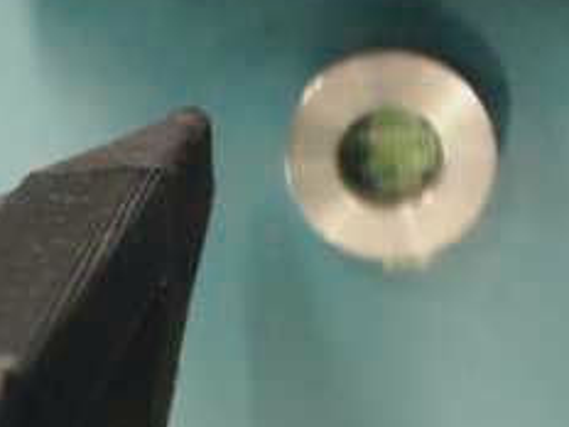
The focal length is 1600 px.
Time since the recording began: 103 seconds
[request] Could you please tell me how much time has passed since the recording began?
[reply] It has been 103 seconds since the recording began.
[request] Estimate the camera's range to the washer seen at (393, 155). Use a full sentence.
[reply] Along the camera's viewing axis, the washer seen at (393, 155) is 18.3 cm out.
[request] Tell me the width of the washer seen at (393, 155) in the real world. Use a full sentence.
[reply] A gripper closing on the washer seen at (393, 155) needs an opening of about 2.4 cm.
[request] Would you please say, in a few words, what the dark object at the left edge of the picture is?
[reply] A dark, tapered gripper finger
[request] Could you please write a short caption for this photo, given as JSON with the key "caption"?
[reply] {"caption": "A dark gripper finger beside a shiny metal ring with a green center on a teal surface"}
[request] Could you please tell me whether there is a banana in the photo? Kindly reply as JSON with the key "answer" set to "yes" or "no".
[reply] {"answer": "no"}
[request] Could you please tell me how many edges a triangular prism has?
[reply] A triangular prism has nine edges.
